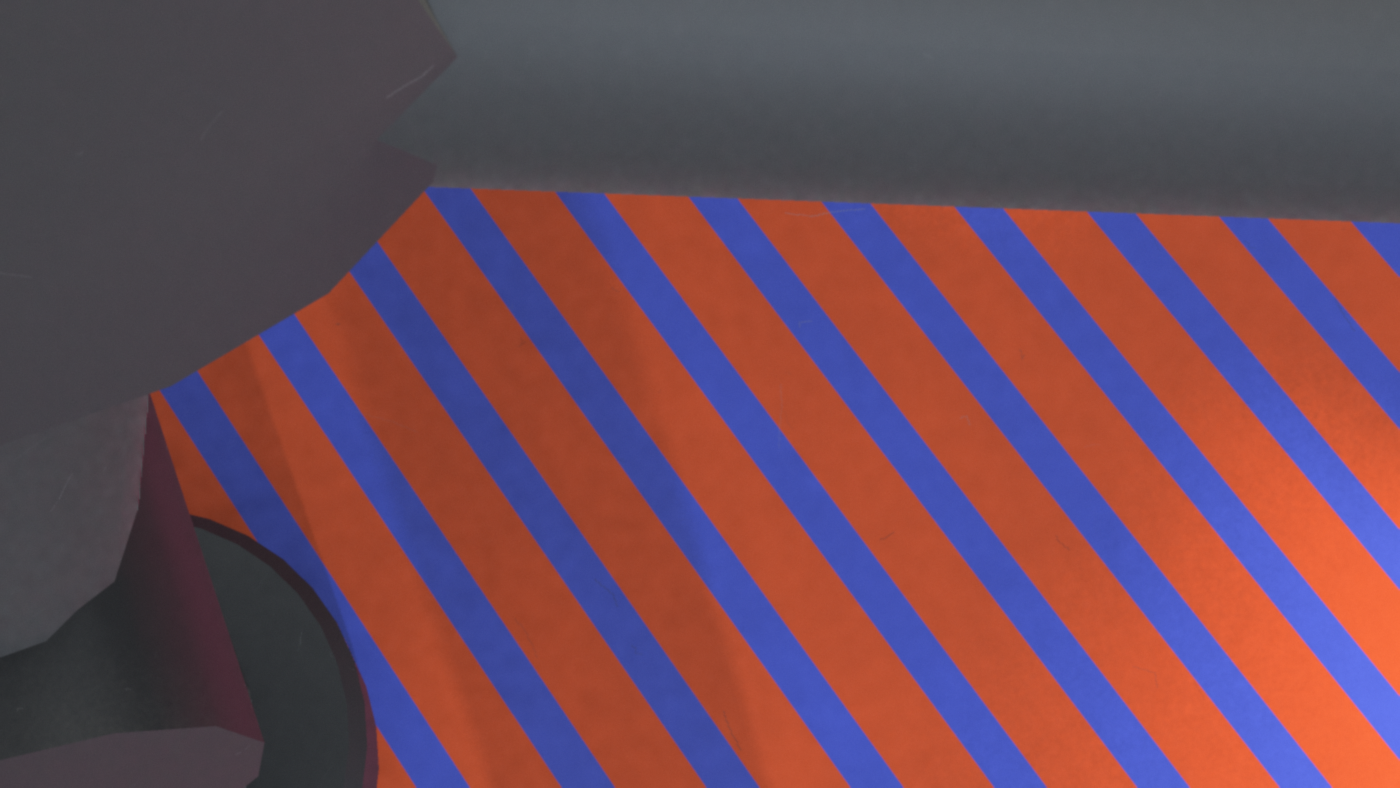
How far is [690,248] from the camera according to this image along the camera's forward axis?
626mm

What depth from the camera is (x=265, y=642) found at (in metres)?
0.54

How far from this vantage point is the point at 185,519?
0.40 metres

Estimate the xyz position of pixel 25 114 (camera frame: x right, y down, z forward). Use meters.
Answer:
(-0.056, -0.023, 0.183)

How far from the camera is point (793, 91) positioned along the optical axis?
209 mm

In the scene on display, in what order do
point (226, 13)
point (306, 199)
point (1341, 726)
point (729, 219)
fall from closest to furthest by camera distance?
point (226, 13)
point (306, 199)
point (1341, 726)
point (729, 219)

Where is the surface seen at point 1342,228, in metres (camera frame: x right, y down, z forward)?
(0.187, -0.048, 0.635)

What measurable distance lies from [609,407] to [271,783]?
142 millimetres

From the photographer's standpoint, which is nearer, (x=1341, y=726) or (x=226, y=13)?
(x=226, y=13)

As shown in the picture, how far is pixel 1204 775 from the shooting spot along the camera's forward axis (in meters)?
0.57

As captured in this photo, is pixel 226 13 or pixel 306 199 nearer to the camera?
pixel 226 13

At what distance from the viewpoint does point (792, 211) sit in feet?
2.07

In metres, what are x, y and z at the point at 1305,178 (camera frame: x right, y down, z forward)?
(0.063, -0.023, 0.228)

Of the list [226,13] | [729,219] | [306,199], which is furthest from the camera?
[729,219]

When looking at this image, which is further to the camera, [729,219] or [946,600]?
[729,219]

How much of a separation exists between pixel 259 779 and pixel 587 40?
0.37 meters

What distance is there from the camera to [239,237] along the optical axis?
0.22 m

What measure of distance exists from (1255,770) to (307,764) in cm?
24.6

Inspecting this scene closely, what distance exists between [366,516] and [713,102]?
0.40m

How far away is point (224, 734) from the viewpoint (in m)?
0.37

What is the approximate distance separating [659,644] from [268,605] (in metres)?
0.10

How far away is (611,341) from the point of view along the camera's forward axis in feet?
2.02

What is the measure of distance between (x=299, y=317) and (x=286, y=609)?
101 millimetres
